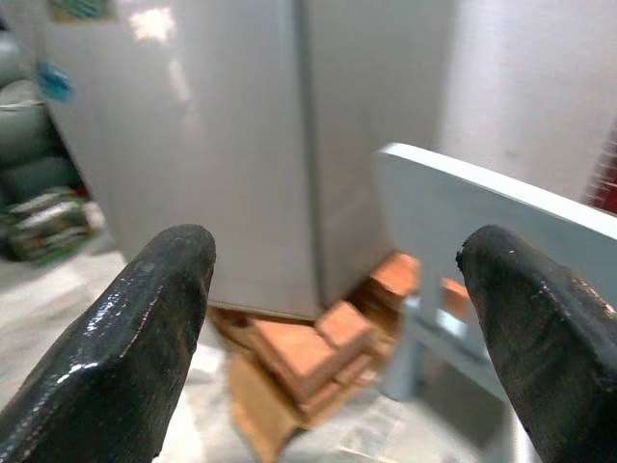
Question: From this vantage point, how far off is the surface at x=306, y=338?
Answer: The camera is 81 centimeters from the surface at x=306, y=338.

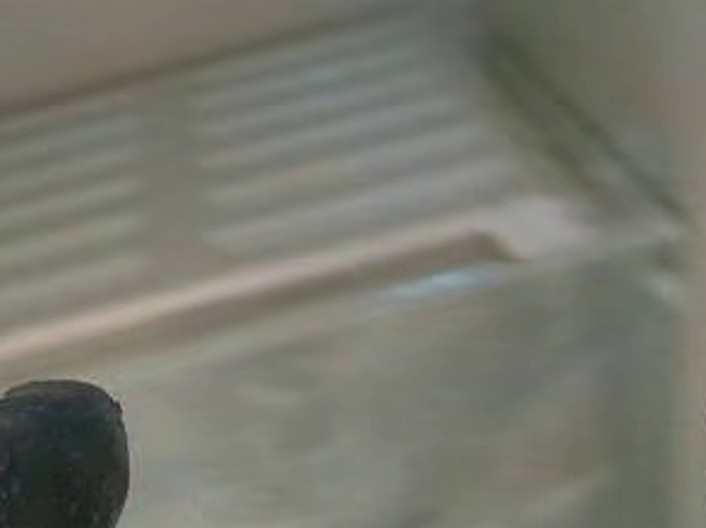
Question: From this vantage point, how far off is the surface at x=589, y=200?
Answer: The camera is 38 centimeters from the surface at x=589, y=200.

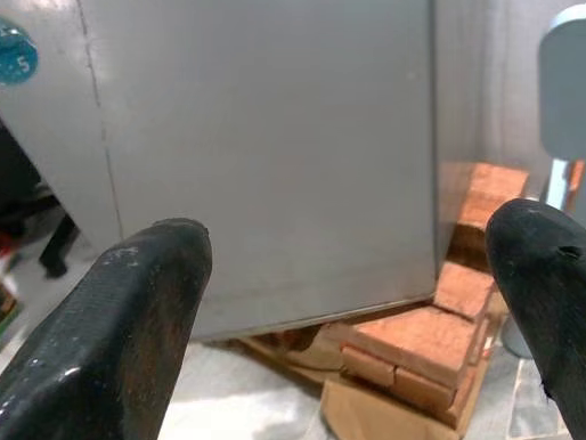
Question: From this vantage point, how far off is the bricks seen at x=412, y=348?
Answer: The camera is 70 centimeters from the bricks seen at x=412, y=348.

